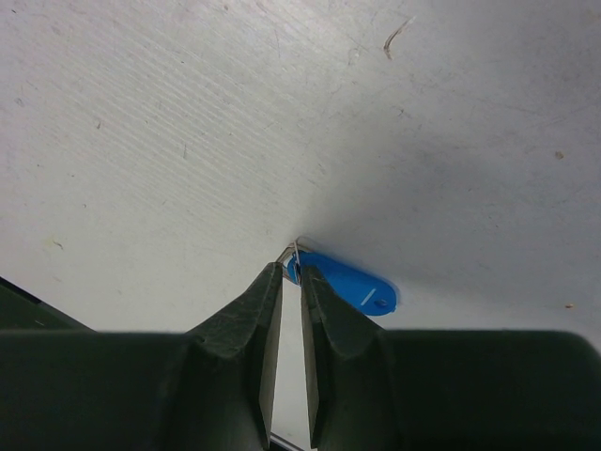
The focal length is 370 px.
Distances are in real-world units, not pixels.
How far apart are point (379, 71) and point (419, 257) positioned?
72 mm

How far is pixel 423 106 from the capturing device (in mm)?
104

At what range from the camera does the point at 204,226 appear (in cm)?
17.0

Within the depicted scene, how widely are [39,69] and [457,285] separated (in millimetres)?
181

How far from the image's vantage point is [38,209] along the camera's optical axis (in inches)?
8.14

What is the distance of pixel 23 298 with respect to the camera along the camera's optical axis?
0.32 m

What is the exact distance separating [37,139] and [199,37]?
0.11 meters

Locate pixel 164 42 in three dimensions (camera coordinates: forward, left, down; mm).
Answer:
(116, 42, -57)

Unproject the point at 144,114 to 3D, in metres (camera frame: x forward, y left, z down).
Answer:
(0.137, 0.058, -0.041)

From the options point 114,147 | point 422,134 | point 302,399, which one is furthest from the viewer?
point 302,399

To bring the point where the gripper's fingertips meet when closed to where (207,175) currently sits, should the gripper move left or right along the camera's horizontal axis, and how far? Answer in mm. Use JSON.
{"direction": "left", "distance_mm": 34}

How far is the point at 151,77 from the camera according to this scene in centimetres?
12.6

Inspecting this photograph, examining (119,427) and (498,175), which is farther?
(498,175)

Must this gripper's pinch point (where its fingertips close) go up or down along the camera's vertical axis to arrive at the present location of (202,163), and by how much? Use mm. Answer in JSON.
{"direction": "up", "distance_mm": 42}

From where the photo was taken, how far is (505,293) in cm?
14.0

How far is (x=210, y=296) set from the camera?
21.1 centimetres

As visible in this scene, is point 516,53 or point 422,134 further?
point 422,134

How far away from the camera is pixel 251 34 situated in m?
0.10

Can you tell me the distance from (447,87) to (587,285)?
3.43 inches

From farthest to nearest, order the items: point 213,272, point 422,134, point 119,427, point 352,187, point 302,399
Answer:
1. point 302,399
2. point 213,272
3. point 352,187
4. point 422,134
5. point 119,427

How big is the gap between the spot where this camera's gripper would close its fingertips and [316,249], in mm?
15

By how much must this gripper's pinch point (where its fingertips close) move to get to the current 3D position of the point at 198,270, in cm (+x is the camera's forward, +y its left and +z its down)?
(4.6, 5.0, 0.5)

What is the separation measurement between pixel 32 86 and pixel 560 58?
17.9 centimetres

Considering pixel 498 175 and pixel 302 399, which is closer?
pixel 498 175

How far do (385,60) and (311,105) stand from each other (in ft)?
0.09

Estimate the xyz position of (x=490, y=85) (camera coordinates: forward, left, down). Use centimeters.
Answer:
(9.5, -5.0, -3.6)

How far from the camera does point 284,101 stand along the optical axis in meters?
0.12
